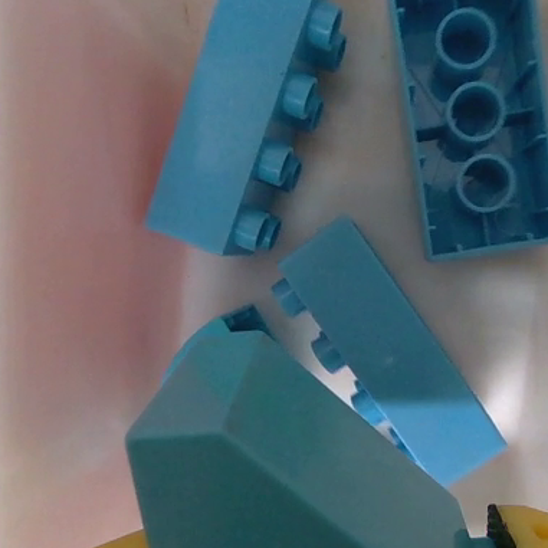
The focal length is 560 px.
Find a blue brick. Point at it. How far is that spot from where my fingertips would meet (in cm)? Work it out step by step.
Where the fingertips would meet: at (358, 535), depth ≈ 9.3 cm
Blue brick: at (275, 33), depth ≈ 11.8 cm
Ahead = object depth - fingertip depth = 11.8 - 9.3 = 2.5 cm
Right of the fingertips ≈ -1.7 cm
Down from the fingertips ≈ -9.6 cm
Distance = sqrt(ahead^2 + right^2 + down^2) = sqrt(2.5^2 + (-1.7)^2 + (-9.6)^2) = 10.1 cm
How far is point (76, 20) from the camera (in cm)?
9.4
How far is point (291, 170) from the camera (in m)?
0.14
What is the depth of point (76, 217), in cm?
10.1
